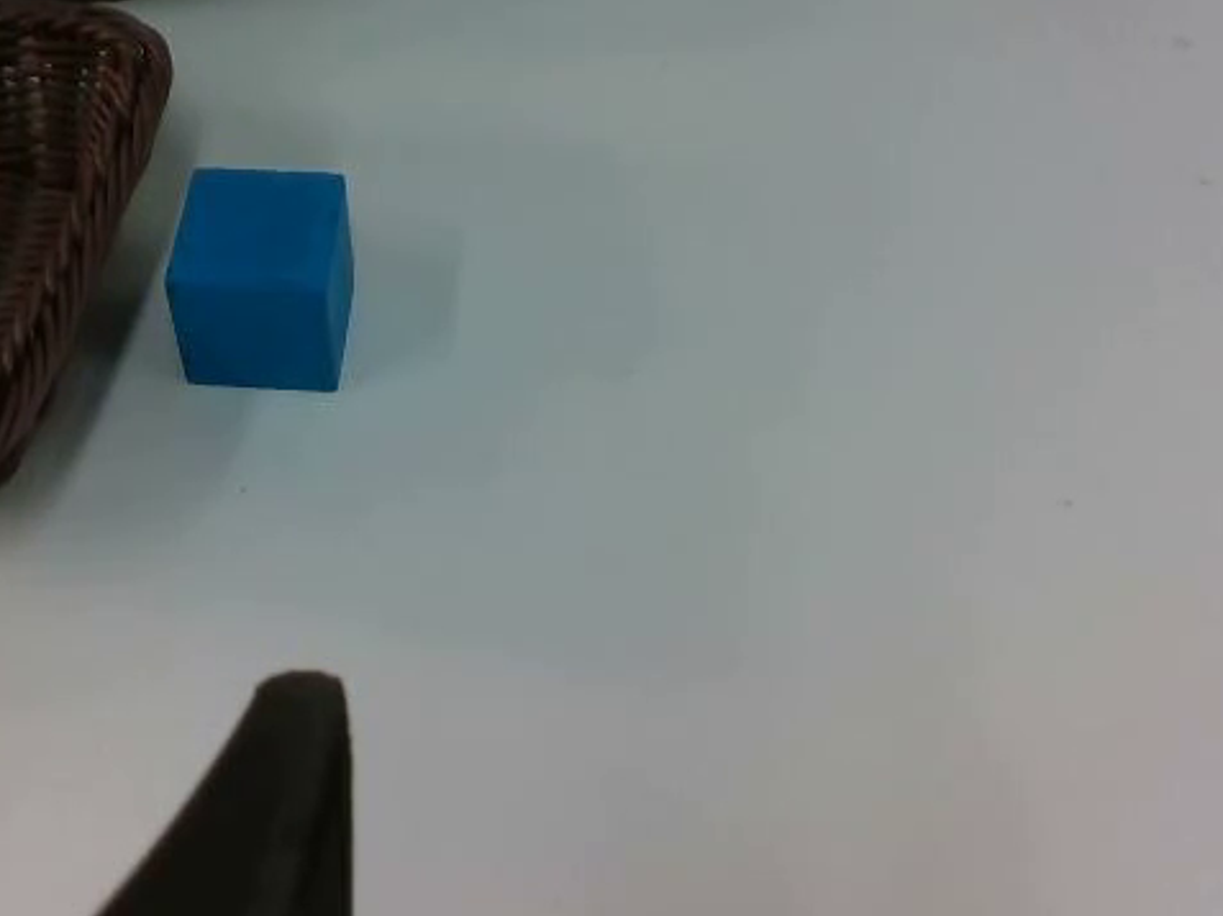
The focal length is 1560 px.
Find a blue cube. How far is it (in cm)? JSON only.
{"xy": [257, 280], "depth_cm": 46.1}
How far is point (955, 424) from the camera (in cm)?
47.6
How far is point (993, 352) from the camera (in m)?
0.49
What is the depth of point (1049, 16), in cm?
59.4
